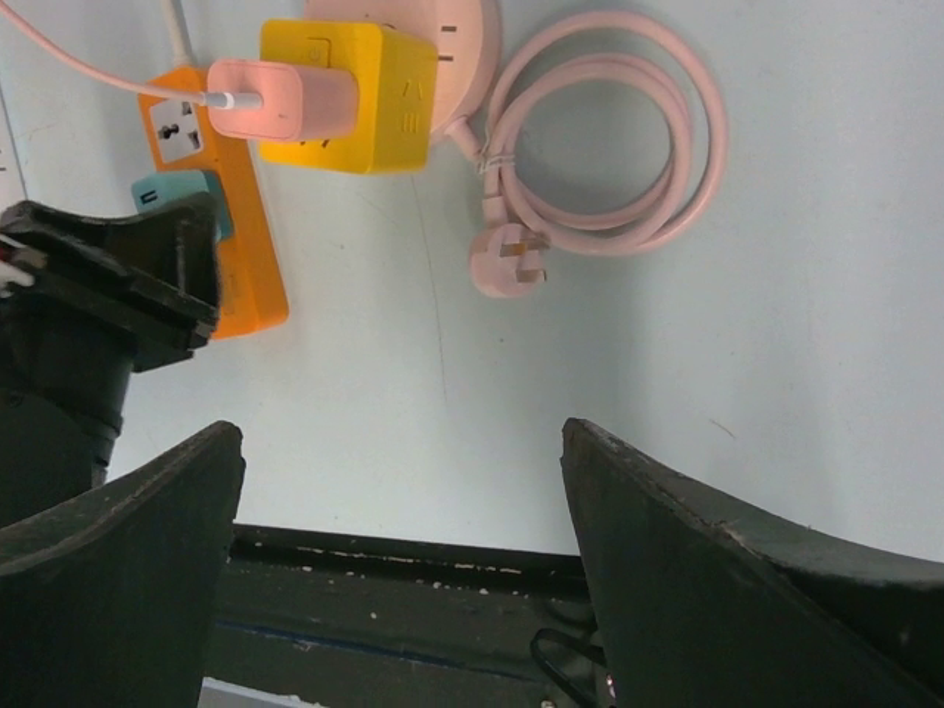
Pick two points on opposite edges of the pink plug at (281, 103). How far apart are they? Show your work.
Real size ≈ 2.7 cm
Edges: (280, 141), (284, 63)
Size in pixels = sqrt((284 - 280)^2 + (141 - 63)^2) = 78 px
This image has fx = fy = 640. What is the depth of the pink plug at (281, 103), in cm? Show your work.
Depth = focal length * real size / size in pixels = 640 * 2.7 / 78 = 22.2 cm
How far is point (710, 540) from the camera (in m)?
0.078
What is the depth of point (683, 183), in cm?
28.4
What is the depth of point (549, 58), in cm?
30.5
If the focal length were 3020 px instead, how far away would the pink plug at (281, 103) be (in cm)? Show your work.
Depth = focal length * real size / size in pixels = 3020 * 2.7 / 78 = 104.5 cm
